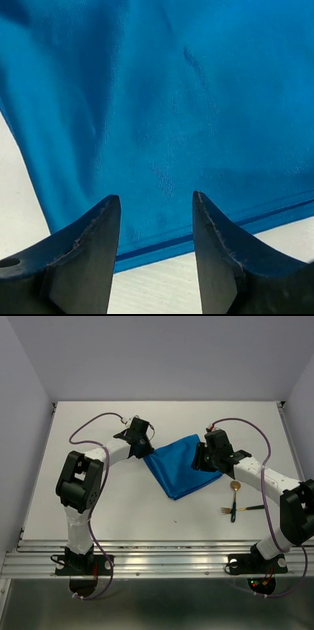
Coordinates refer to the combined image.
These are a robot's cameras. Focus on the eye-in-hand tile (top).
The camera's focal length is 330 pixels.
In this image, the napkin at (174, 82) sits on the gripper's right.
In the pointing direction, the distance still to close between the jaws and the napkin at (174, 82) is 0.100 metres.
